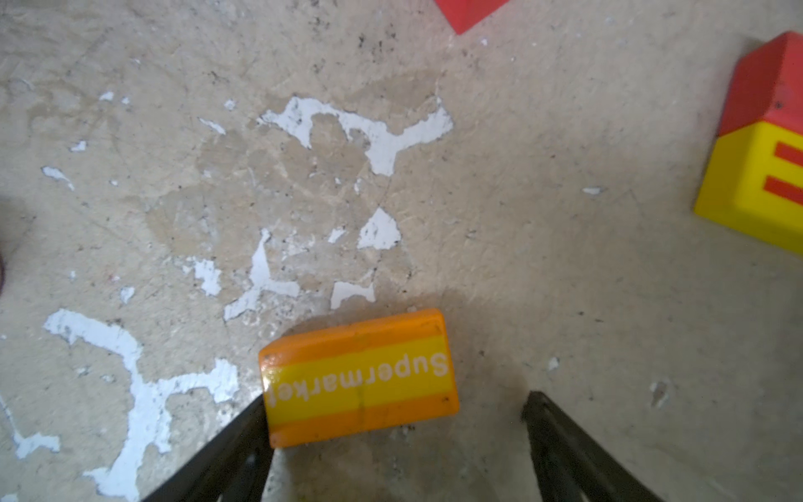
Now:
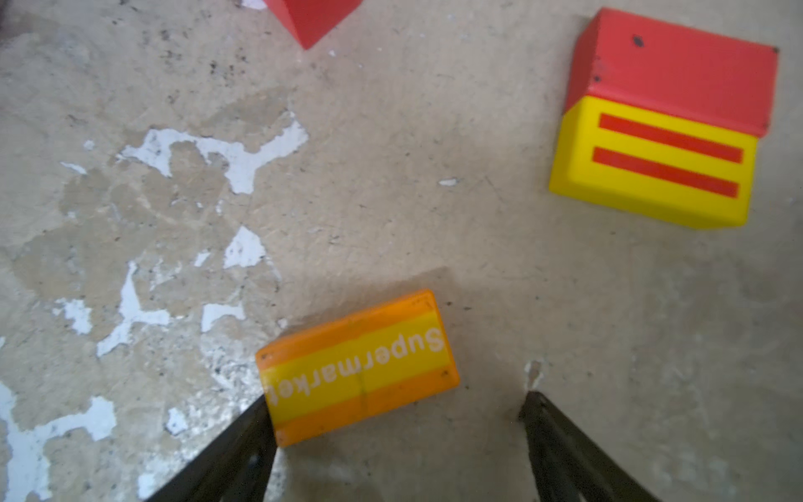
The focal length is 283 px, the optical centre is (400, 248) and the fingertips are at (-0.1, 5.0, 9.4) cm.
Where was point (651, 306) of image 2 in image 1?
[785, 343]
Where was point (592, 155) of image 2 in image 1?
[763, 184]
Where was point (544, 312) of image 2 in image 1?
[675, 334]
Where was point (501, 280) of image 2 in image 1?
[635, 297]
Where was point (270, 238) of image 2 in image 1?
[406, 224]
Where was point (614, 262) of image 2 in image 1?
[751, 294]
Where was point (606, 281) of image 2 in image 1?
[742, 311]
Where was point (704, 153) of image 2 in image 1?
out of view
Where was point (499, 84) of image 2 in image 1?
[652, 96]
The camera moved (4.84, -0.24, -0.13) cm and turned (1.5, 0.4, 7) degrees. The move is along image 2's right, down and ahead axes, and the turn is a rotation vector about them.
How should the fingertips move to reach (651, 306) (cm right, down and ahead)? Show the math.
Same point in image 1: (785, 343)
Lens distortion: small
With the camera's turn undone = (785, 343) rotated by (-1.5, -0.4, -7) degrees = (791, 303)
Disparity in x = 791 - 651 = 140 px
Pixels from centre = 791 - 400 = 391 px
Depth = (focal length × move right - pixels from centre × move ahead) / disparity = (283 × 4.84 - 391 × (-0.13)) / 140 = (1369.72 - (-50.83)) / 140 = 1420.55 / 140 = 10.1 cm
Right of the camera ≈ 9.0 cm
Down from the camera ≈ 1.9 cm
From the fingertips = (right, down, depth) - fingertips = (9.0, 1.9, 10.1) - (-0.1, 5.0, 9.4) = (9.1, -3.1, 0.7) cm
Between the fingers? no
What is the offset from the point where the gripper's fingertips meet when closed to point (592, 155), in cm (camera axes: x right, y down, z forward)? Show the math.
Same point in image 1: (763, 184)
Lens distortion: small
With the camera's turn undone = (763, 184) rotated by (-1.5, -0.4, -7) degrees = (745, 149)
Disparity in x = 745 - 592 = 153 px
Pixels from centre = 745 - 400 = 345 px
Depth = (focal length × move right - pixels from centre × move ahead) / disparity = (283 × 4.84 - 345 × (-0.13)) / 153 = (1369.72 - (-44.85)) / 153 = 1414.57 / 153 = 9.2 cm
Right of the camera ≈ 6.3 cm
Down from the camera ≈ -2.8 cm
From the fingertips = (right, down, depth) - fingertips = (6.3, -2.8, 9.2) - (-0.1, 5.0, 9.4) = (6.4, -7.8, -0.2) cm
Between the fingers? no
